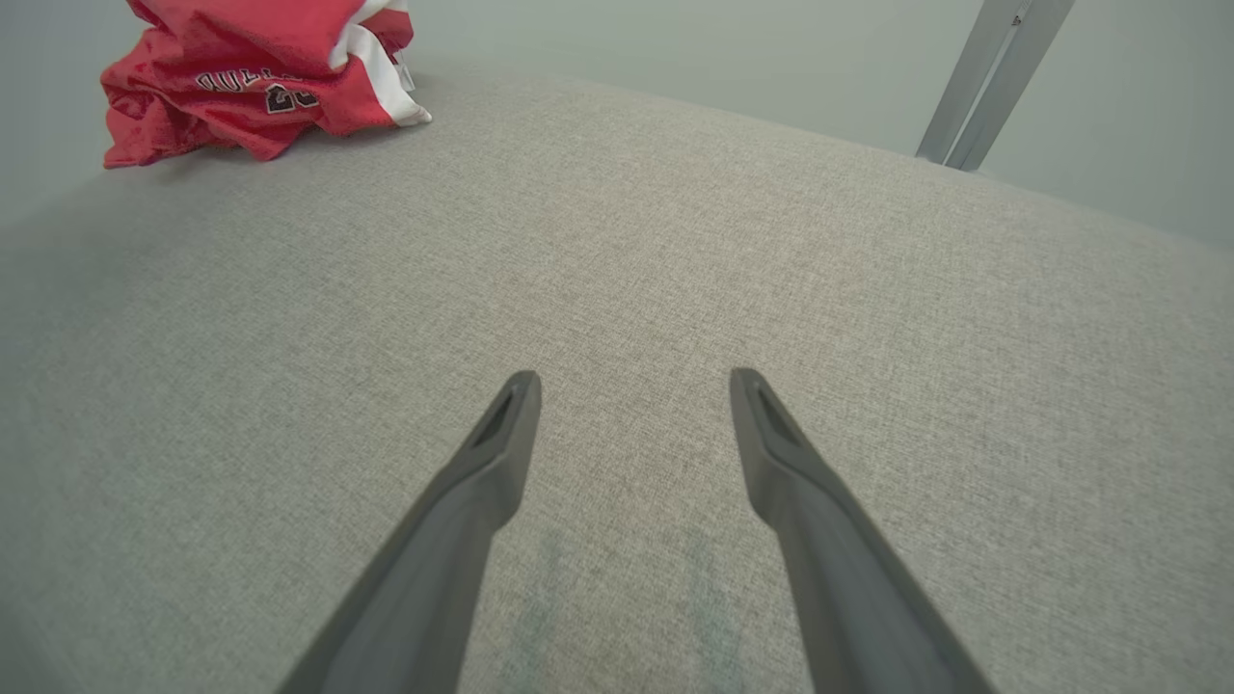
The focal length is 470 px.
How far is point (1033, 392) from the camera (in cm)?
18.8
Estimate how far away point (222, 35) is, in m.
0.27
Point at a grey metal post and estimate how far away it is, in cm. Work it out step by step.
Position in the image: (978, 72)
Edges: (957, 61), (1023, 91)
Size in pixels = √((1023 - 957)² + (91 - 61)²) = 72 px
Physical size ≈ 7.6 cm
Distance = focal length · physical size / size in pixels = 470 · 7.6 / 72 = 49.6 cm
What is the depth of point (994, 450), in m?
0.17
